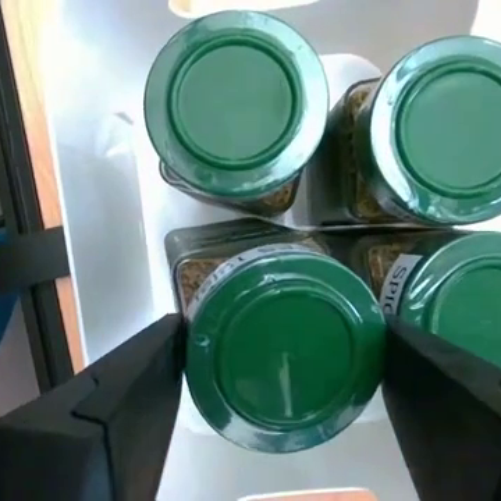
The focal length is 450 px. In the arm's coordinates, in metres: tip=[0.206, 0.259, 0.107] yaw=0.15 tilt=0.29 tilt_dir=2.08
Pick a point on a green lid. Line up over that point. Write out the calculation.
Green lid: at (483, 297)
Where the gripper would land: (280, 329)
Offset right in the image: about 0.048 m
Offset up in the image: about 0.009 m
Image right, in the arm's axes = (cos(yaw), sin(yaw)) = (cos(0.15), sin(0.15)) = (0.989, 0.149)
Image up, in the arm's axes = (-sin(yaw), cos(yaw)) = (-0.149, 0.989)
Move = offset right * image right + offset up * image up = 0.048 * (0.989, 0.149) + 0.009 * (-0.149, 0.989) = (0.046, 0.016) m
Target = tip + move = (0.206, 0.259) + (0.046, 0.016) = (0.252, 0.275) m
Distance to move = sqrt(0.046^2 + 0.016^2) = 0.049 m
Already lined up (within 0.02 m)? 0.049 >= 0.02, so no
